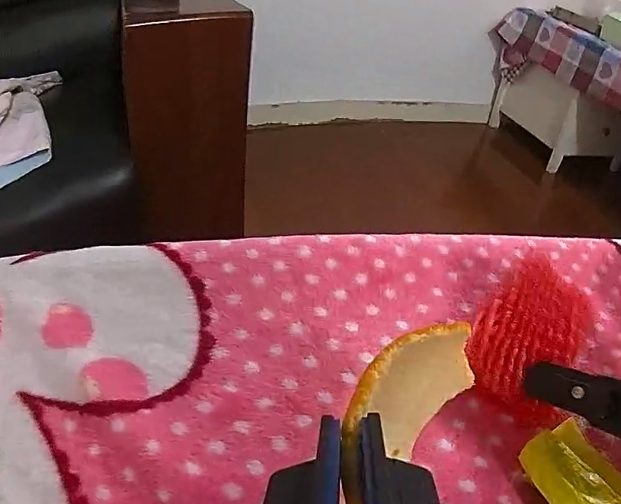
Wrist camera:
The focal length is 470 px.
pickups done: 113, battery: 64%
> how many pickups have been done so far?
113 pickups
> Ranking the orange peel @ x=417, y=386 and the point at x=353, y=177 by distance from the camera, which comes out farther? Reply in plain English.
The point at x=353, y=177 is deeper.
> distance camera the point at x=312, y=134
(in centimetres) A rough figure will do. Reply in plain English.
Estimated at 154 centimetres.
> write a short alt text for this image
gripper jaws at a piece of orange peel on a pink polka dot blanket.
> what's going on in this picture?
a gripper is at a curved piece of orange peel on a pink dotted blanket, with a red net and a yellow wrapper nearby and a room in the background.
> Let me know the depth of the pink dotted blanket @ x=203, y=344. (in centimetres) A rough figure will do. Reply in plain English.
About 23 centimetres.
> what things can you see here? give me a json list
["pink blanket with white dots", "orange peel", "gripper jaws", "red foam netting", "yellow wrapper", "black handle", "black leather seat", "brown wooden cabinet", "white table with checkered cloth"]
